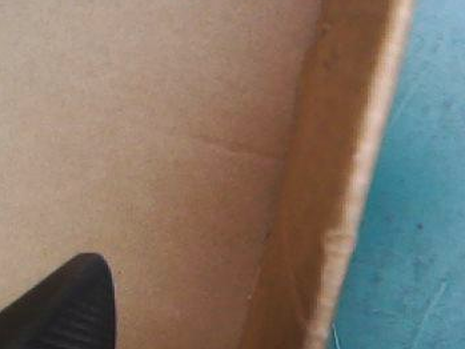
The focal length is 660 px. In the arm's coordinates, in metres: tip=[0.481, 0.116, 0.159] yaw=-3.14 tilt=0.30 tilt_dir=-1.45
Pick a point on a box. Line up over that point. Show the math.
Box: at (137, 44)
Going straight down, the gripper lands at: (301, 300)
Gap right in the picture ≈ -0.051 m
Gap up in the picture ≈ 0.050 m
Picture right, in the arm's axes = (cos(yaw), sin(yaw)) = (cos(-3.14), sin(-3.14)) = (-1.000, -0.002)
Picture up, in the arm's axes = (-sin(yaw), cos(yaw)) = (0.002, -1.000)
Move = gap right * picture right + gap up * picture up = -0.051 * (-1.000, -0.002) + 0.050 * (0.002, -1.000) = (0.051, -0.050) m
New position = tip + move = (0.481, 0.116) + (0.051, -0.050) = (0.532, 0.066) m
Length of the move = sqrt(0.051^2 + (-0.050)^2) = 0.071 m
Lined up to begin with (within 0.02 m)? 0.071 >= 0.02, so no
